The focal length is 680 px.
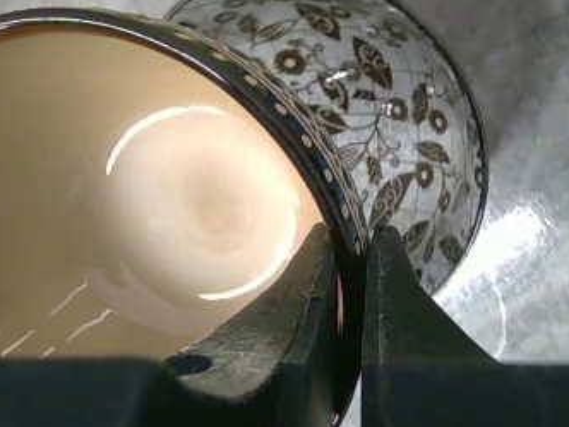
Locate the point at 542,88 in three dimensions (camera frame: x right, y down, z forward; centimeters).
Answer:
(8.8, -4.3, 21.9)

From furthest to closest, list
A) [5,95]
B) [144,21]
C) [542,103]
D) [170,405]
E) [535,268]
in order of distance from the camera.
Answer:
1. [535,268]
2. [542,103]
3. [5,95]
4. [144,21]
5. [170,405]

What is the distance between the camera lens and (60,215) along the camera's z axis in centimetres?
18.5

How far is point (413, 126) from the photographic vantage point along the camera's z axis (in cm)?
16.5

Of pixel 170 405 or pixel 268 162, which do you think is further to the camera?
pixel 268 162

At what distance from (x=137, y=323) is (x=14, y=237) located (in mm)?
38

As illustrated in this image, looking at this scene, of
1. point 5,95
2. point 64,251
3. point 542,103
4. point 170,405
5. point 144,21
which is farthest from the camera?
point 542,103

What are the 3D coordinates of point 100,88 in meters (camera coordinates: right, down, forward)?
(-0.043, -0.030, 0.166)

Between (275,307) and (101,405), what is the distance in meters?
0.063

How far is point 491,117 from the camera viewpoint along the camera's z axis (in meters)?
0.231

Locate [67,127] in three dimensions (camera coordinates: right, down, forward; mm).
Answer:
(-53, -22, 174)

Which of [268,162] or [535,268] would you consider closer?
[268,162]

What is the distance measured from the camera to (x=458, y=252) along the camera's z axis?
192mm

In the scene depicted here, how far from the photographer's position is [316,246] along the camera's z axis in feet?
0.418

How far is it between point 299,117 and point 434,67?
0.062 metres

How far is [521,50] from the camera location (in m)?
0.218

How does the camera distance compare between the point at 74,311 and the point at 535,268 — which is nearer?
the point at 74,311

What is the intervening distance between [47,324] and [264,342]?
0.379ft

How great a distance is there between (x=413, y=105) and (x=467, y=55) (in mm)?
73

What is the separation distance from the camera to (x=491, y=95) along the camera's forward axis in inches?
8.96

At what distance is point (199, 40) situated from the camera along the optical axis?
0.131 metres

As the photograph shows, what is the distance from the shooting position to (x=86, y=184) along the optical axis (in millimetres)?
184

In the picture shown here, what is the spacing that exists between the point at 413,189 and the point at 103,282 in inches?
3.43
